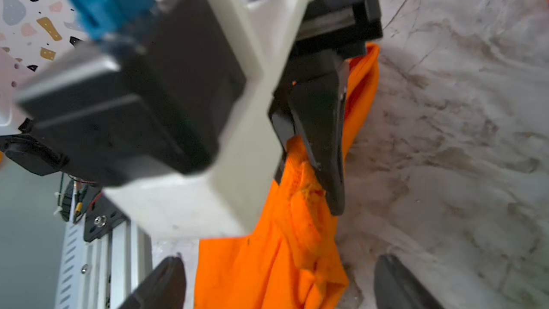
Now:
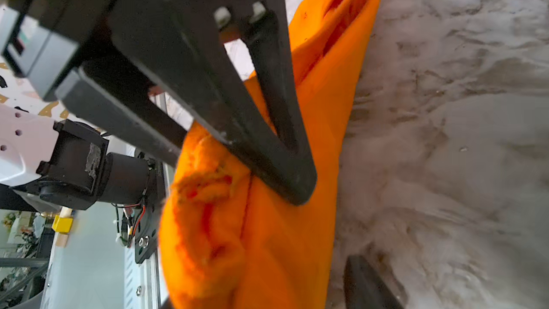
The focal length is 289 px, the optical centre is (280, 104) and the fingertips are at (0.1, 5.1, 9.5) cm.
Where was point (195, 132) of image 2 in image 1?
[297, 156]
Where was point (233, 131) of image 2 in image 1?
[326, 164]
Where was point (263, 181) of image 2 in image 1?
[325, 197]
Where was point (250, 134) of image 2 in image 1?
[331, 166]
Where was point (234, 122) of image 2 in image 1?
[327, 158]
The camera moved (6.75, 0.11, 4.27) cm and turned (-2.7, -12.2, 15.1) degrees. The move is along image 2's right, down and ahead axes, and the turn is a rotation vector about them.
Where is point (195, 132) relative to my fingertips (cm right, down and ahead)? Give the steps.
Same point in image 1: (297, 156)
Lens distortion: small
Without the rotation = (297, 156) rotated by (2.7, 12.2, -15.1) degrees = (371, 129)
Parallax in x = 371 - 195 = 176 px
Pixels from centre = 371 - 280 = 91 px
Depth = (focal length * move right - pixels from centre * move ahead) / parallax = (289 * 6.75 - 91 * 4.27) / 176 = (1950.75 - 388.57) / 176 = 1562.18 / 176 = 8.9 cm
Right of the camera = (x - centre x) * depth / focal length = (195 - 280) * 8.9 / 289 = -2.6 cm
Down from the camera = (y - centre y) * depth / focal length = (132 - 104) * 8.9 / 289 = 0.9 cm
Offset = (right, down, depth) - fingertips = (-2.6, 0.9, 8.9) - (0.1, 5.1, 9.5) = (-2.7, -4.2, -0.6) cm
Between the fingers? no
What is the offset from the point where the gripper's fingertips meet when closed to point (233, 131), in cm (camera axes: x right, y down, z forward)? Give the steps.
Same point in image 1: (326, 164)
Lens distortion: small
Without the rotation = (326, 164) rotated by (2.7, 12.2, -15.1) degrees = (404, 130)
Parallax in x = 404 - 233 = 171 px
Pixels from centre = 404 - 280 = 124 px
Depth = (focal length * move right - pixels from centre * move ahead) / parallax = (289 * 6.75 - 124 * 4.27) / 171 = (1950.75 - 529.48) / 171 = 1421.27 / 171 = 8.3 cm
Right of the camera = (x - centre x) * depth / focal length = (233 - 280) * 8.3 / 289 = -1.3 cm
Down from the camera = (y - centre y) * depth / focal length = (131 - 104) * 8.3 / 289 = 0.8 cm
Offset = (right, down, depth) - fingertips = (-1.3, 0.8, 8.3) - (0.1, 5.1, 9.5) = (-1.4, -4.3, -1.2) cm
Between the fingers? no
